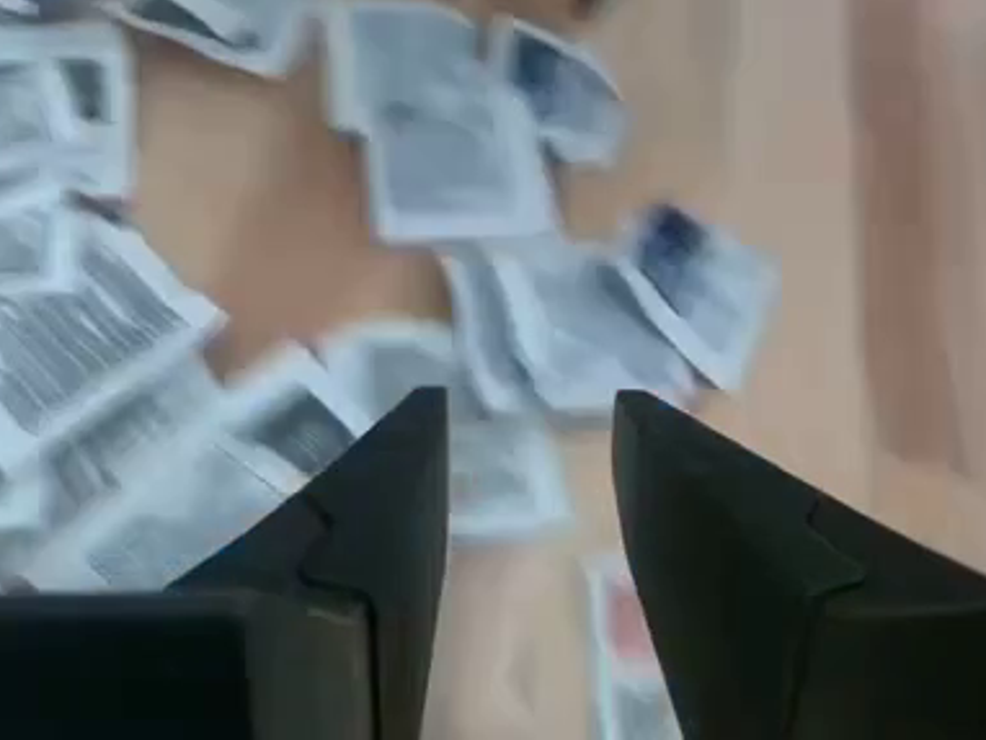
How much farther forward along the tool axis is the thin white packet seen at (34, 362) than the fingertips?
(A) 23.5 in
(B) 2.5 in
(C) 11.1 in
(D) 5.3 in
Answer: (B)
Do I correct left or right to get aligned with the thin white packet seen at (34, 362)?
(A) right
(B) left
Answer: (B)
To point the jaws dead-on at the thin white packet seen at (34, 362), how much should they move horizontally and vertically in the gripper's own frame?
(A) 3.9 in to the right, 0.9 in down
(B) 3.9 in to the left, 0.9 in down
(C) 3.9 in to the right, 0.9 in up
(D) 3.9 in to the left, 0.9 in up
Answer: (B)
